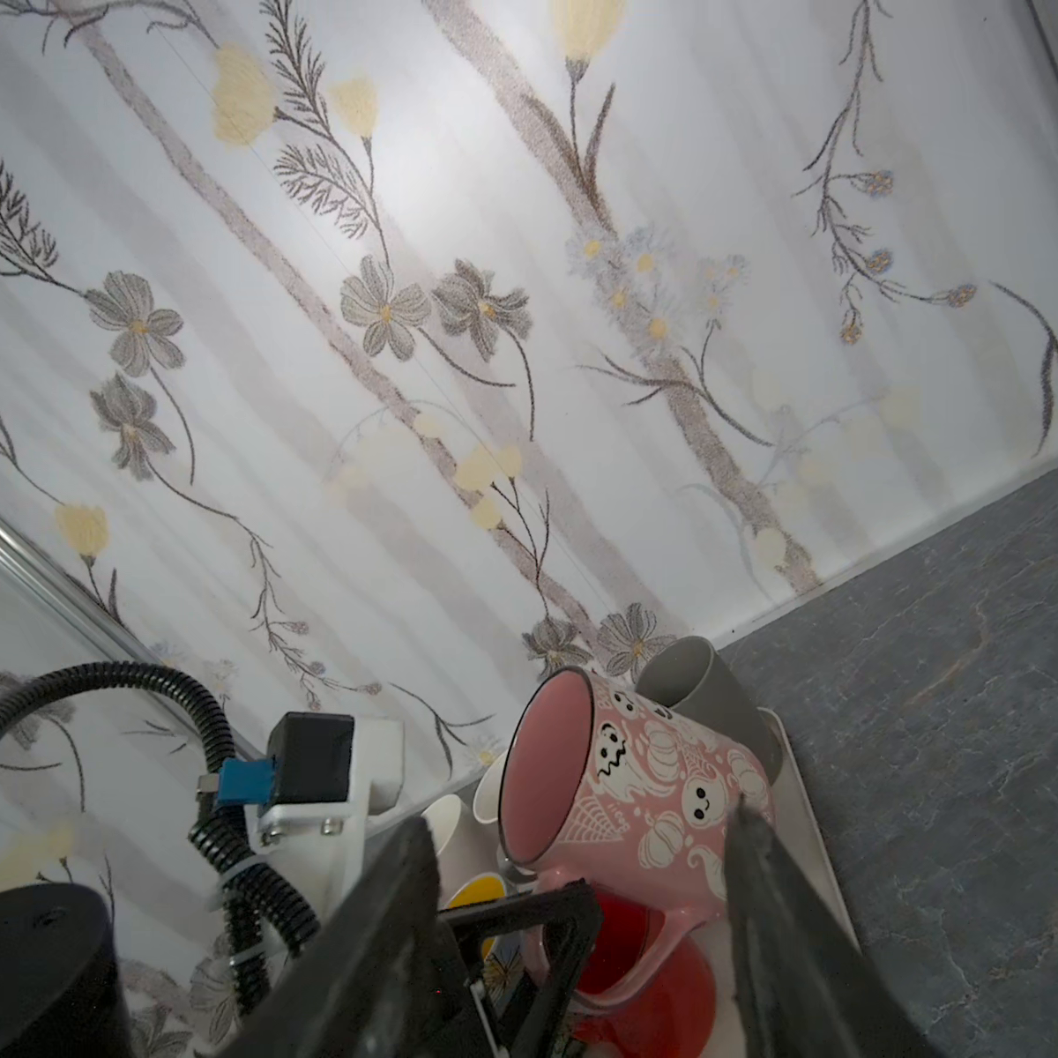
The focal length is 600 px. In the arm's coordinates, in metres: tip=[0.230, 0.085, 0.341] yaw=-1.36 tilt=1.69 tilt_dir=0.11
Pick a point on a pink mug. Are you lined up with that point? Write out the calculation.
Pink mug: pixel (628, 784)
Spot straight below the gripper: below the image
Gap right in the image: about -0.052 m
Gap up in the image: about 0.150 m
Image right, in the arm's axes = (cos(yaw), sin(yaw)) = (cos(-1.36), sin(-1.36)) = (0.209, -0.978)
Image up, in the arm's axes = (-sin(yaw), cos(yaw)) = (0.978, 0.209)
Move = gap right * image right + gap up * image up = -0.052 * (0.209, -0.978) + 0.150 * (0.978, 0.209) = (0.136, 0.082) m
Target = tip + move = (0.230, 0.085) + (0.136, 0.082) = (0.366, 0.167) m
Length of the move = sqrt(0.136^2 + 0.082^2) = 0.159 m
Lined up (within 0.02 m)? 0.159 >= 0.02, so no
